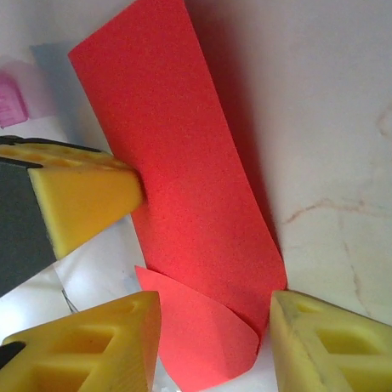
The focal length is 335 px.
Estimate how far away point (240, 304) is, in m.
0.112
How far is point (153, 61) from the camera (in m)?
0.097
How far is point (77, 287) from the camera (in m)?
0.480
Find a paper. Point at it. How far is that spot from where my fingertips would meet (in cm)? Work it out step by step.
Where the fingertips would meet: at (215, 307), depth ≈ 9.4 cm
Paper: at (187, 179), depth ≈ 10.8 cm
Ahead = object depth - fingertip depth = 10.8 - 9.4 = 1.4 cm
Right of the fingertips ≈ -0.9 cm
Down from the fingertips ≈ -3.6 cm
Total distance = sqrt(ahead^2 + right^2 + down^2) = sqrt(1.4^2 + (-0.9)^2 + (-3.6)^2) = 4.0 cm
